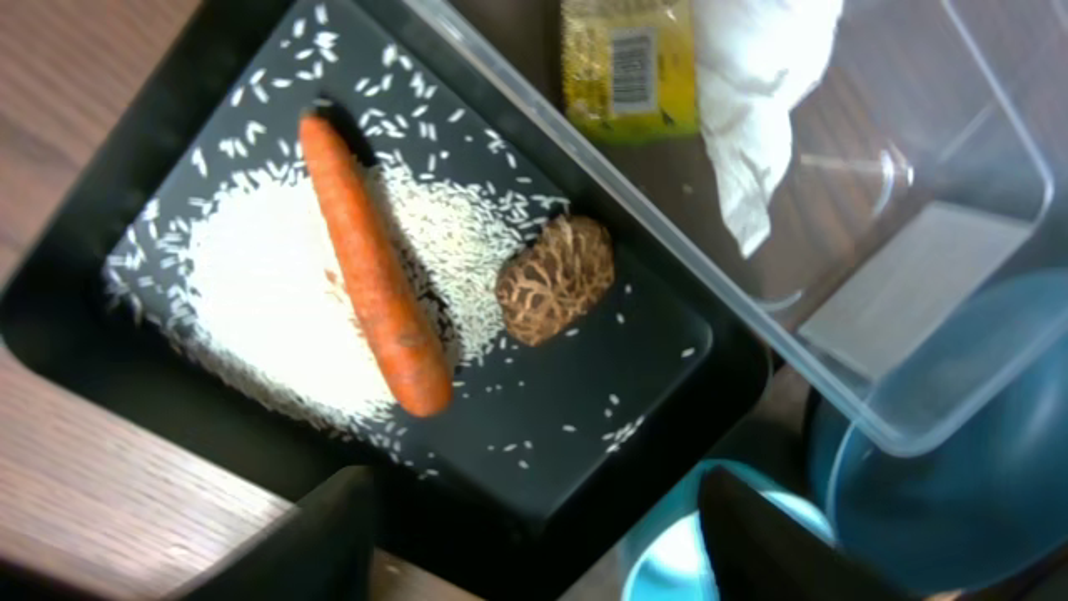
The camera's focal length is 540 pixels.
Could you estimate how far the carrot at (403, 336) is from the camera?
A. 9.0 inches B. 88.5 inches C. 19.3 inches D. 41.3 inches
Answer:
A
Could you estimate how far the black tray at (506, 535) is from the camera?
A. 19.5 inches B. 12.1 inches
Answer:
B
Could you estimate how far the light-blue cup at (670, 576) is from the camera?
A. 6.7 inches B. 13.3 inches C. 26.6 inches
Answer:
B
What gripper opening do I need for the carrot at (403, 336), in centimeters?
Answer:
2.3 centimeters
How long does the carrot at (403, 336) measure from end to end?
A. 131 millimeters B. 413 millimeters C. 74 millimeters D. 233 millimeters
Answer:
A
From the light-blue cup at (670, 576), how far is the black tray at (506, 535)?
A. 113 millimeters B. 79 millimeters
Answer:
A
